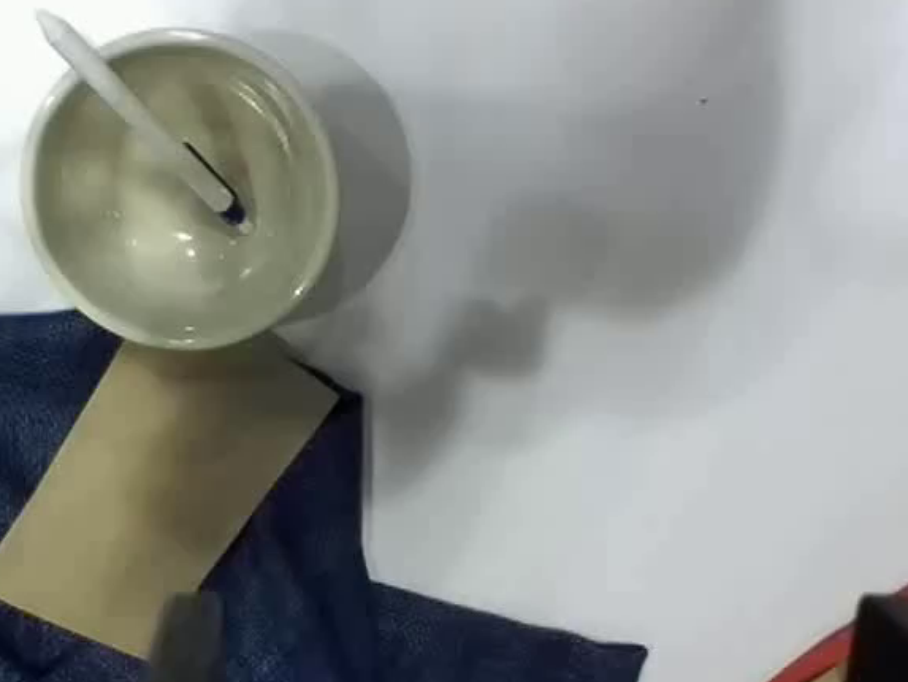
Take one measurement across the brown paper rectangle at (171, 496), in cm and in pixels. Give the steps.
Real span ≈ 9.7 cm
Opposite edges: (74, 425), (231, 540)
Apparent span = √((231 - 74)² + (540 - 425)²) = 195 px
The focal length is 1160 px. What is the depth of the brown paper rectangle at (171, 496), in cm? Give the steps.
Distance from the camera = focal length · real span / apparent span = 1160 · 9.7 / 195 = 57.7 cm
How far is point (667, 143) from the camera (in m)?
0.532
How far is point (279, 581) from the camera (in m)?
0.604
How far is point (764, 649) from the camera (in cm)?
68.2
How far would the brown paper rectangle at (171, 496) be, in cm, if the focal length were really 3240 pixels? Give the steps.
Distance from the camera = focal length · real span / apparent span = 3240 · 9.7 / 195 = 161.2 cm
